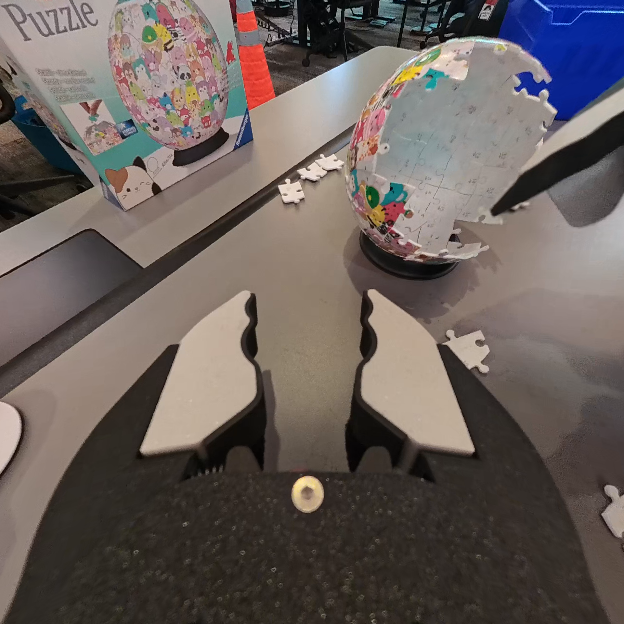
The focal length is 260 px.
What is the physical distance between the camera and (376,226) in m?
0.175

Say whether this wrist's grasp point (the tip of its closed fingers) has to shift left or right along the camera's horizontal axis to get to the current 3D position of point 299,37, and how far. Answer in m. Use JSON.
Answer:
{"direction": "left", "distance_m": 0.121}

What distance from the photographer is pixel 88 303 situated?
0.695 ft

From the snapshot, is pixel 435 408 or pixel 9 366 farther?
pixel 9 366

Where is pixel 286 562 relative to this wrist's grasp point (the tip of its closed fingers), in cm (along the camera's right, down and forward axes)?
(-0.3, 4.9, -10.2)

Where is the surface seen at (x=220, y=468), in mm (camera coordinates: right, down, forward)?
(-23, 40, 67)

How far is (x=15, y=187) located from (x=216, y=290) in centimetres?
186.2

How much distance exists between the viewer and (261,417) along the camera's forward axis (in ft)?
0.247

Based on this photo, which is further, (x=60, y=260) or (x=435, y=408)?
(x=60, y=260)

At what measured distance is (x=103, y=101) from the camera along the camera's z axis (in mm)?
217

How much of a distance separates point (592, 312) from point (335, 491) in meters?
0.260

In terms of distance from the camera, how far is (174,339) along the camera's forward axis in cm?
19.3

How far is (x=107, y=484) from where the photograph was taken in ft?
0.177

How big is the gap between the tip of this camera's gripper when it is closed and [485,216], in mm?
123

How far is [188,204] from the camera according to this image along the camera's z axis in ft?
0.919

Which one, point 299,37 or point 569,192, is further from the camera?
point 299,37

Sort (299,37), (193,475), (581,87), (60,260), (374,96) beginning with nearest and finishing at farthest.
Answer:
(193,475)
(374,96)
(60,260)
(581,87)
(299,37)

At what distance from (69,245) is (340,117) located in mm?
378

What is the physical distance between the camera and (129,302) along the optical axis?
212mm

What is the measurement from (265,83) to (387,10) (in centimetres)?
344.8

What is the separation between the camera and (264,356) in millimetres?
185

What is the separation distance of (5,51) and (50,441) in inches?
10.08

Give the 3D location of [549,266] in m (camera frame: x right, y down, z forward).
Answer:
(0.204, -0.039, 0.225)

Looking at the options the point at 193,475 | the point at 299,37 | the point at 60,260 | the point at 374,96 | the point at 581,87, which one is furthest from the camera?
the point at 299,37

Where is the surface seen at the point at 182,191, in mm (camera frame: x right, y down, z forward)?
(-145, -135, 293)

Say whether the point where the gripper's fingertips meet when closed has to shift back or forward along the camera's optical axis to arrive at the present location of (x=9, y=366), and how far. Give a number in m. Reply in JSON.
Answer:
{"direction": "forward", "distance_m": 0.040}

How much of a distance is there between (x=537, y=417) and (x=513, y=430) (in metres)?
0.136
